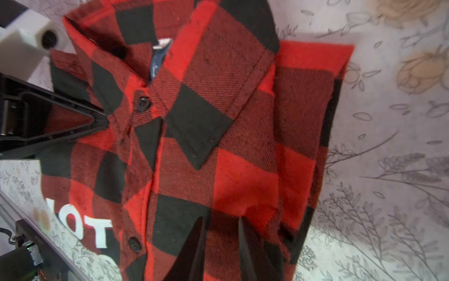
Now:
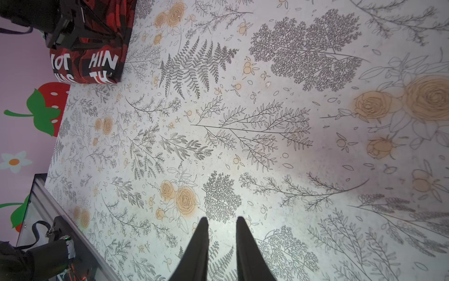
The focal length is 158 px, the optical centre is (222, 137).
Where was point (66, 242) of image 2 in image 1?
[29, 249]
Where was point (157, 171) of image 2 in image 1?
hidden
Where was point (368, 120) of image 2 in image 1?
[403, 24]
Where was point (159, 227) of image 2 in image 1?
hidden
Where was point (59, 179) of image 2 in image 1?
[11, 179]
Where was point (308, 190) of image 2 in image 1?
hidden
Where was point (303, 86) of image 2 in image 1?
out of view
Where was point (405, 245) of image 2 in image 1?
out of view
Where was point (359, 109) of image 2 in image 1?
[386, 6]
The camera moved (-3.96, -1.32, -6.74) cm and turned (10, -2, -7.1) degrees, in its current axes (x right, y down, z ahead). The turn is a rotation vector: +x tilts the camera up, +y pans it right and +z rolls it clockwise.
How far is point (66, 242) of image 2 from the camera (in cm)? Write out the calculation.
In image 1: (29, 249)
Lens distortion: small, but non-square pixels can throw off triangulation
Depth ≈ 34.0 cm
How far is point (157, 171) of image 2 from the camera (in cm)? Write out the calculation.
In image 1: hidden, so can't triangulate
Depth ≈ 27.3 cm
